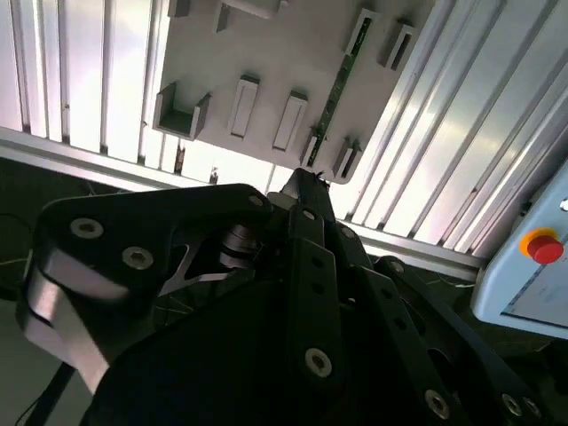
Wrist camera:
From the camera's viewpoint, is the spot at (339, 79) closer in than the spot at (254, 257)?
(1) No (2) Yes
(1)
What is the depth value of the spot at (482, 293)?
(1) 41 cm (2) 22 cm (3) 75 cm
(1)
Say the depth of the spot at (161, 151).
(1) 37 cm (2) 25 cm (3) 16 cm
(1)
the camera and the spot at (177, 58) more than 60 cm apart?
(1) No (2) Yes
(1)
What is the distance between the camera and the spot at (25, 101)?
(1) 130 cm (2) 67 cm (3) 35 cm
(3)
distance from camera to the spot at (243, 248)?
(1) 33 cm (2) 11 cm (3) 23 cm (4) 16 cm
(2)
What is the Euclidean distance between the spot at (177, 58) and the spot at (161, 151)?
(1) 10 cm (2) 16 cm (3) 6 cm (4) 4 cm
(1)
